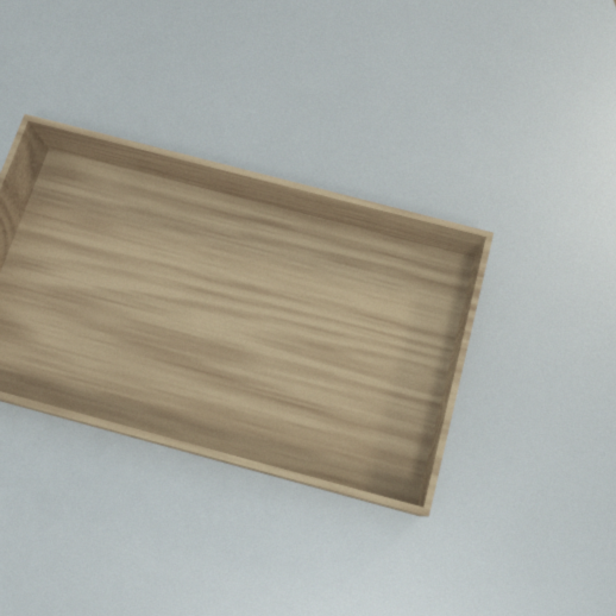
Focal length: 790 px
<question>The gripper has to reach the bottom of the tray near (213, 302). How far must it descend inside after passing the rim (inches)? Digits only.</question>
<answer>1.2</answer>
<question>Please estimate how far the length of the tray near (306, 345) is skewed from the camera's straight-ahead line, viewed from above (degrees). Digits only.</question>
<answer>71</answer>
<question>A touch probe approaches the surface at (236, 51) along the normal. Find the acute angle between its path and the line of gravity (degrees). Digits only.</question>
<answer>0</answer>
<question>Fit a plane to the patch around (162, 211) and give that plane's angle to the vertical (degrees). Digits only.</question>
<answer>90</answer>
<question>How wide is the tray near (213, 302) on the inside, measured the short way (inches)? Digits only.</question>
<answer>5.3</answer>
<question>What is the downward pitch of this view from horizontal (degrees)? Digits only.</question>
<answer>75</answer>
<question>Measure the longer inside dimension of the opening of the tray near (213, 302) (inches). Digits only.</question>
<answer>9.4</answer>
